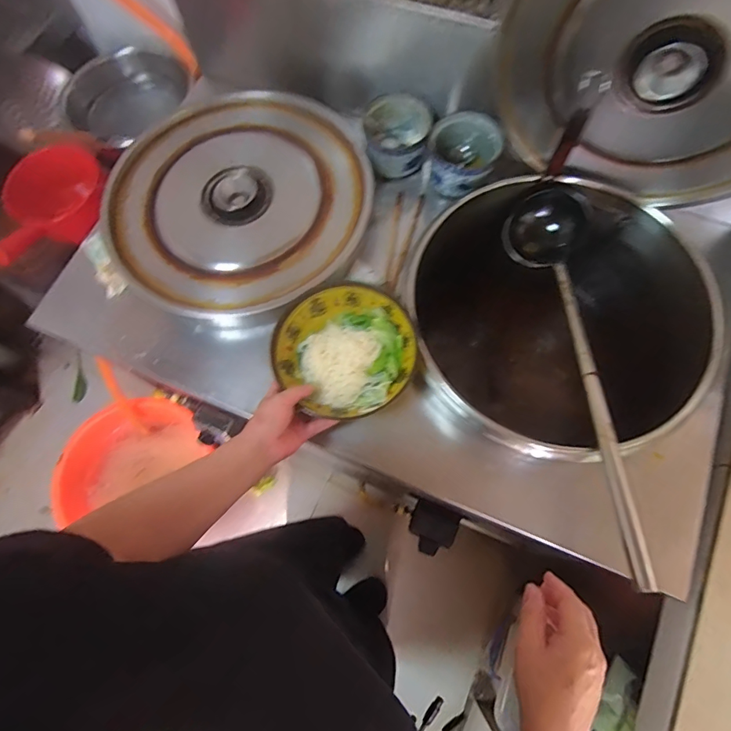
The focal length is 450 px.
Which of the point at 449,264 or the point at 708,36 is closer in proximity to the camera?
the point at 708,36

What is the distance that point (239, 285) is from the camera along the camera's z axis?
73.5 centimetres

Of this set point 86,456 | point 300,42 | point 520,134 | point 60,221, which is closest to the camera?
point 520,134

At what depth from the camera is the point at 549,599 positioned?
1.484ft

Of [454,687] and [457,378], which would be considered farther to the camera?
[454,687]

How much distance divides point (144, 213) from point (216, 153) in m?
0.178

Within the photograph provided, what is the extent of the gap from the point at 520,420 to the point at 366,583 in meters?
0.732

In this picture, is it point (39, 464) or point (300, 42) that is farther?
point (39, 464)

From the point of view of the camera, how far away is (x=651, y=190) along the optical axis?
0.728 m

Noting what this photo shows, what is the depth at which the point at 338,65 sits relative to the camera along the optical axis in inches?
39.14

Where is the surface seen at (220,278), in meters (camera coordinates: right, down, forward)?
(-0.235, -0.140, 0.734)

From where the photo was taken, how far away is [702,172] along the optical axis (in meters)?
0.696

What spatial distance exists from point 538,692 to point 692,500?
437mm

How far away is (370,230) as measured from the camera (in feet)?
2.765

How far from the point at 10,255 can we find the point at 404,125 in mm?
778

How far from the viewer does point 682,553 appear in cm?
64.9

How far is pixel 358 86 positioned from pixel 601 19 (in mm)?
520

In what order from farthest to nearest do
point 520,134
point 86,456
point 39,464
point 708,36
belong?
point 39,464
point 86,456
point 520,134
point 708,36

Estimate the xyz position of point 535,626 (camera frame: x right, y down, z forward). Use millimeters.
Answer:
(158, 243, 422)

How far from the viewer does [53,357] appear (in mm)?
1561

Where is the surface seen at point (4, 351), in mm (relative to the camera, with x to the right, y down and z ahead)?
(-1176, -44, 1480)

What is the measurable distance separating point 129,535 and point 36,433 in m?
1.333

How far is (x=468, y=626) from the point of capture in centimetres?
132.0
